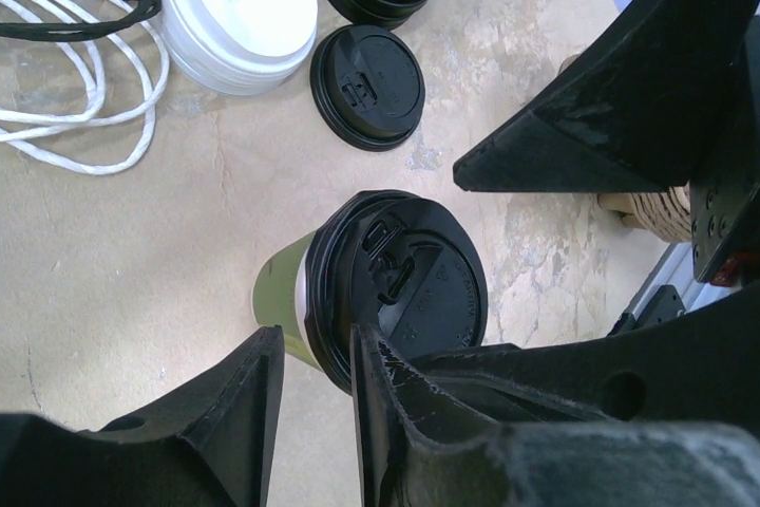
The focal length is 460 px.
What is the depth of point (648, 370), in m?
0.072
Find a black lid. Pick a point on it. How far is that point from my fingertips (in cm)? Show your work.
Where the fingertips would meet: at (318, 334), depth ≈ 14.8 cm
Black lid: at (367, 87), depth ≈ 31.3 cm
Forward = object depth - fingertip depth = 31.3 - 14.8 = 16.5 cm
Right of the fingertips ≈ 2.5 cm
Down from the fingertips ≈ -14.3 cm
Straight-line distance = √(forward² + right² + down²) = √(16.5² + 2.5² + (-14.3)²) = 22.0 cm
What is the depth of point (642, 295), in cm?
47.0
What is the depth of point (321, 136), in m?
0.306
